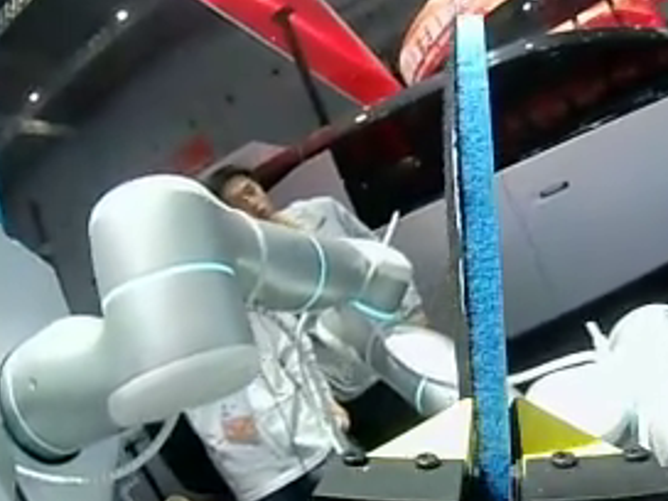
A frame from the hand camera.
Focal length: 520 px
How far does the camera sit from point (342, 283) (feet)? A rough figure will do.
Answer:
Its depth is about 2 feet.
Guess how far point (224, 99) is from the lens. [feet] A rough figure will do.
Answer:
About 21 feet from the camera.
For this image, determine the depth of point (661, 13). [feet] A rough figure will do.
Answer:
Roughly 18 feet from the viewpoint.
